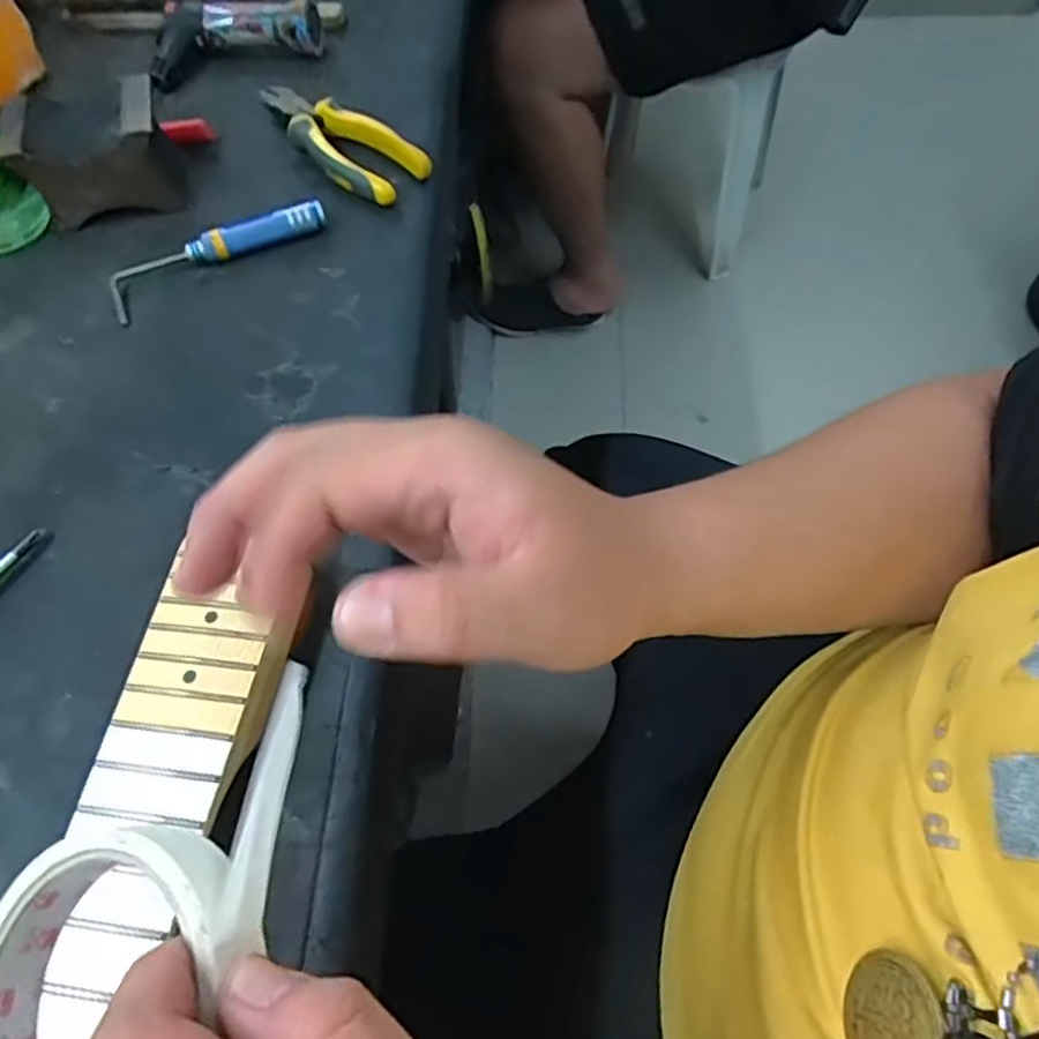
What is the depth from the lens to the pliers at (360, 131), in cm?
50.4
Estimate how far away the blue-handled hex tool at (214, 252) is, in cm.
45.8
